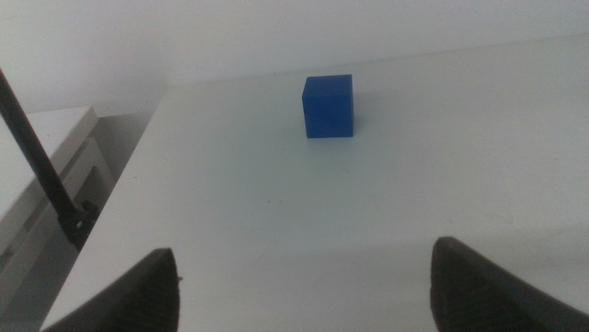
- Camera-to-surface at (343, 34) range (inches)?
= 22.6
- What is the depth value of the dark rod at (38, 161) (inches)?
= 16.2
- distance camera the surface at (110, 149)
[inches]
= 26.6
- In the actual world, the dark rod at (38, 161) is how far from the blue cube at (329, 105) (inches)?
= 11.5
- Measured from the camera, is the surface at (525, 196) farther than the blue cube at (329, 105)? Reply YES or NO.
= NO.
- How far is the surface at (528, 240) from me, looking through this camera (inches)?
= 11.5
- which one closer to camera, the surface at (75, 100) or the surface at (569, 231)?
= surface at (569, 231)
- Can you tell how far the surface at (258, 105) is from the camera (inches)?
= 20.8
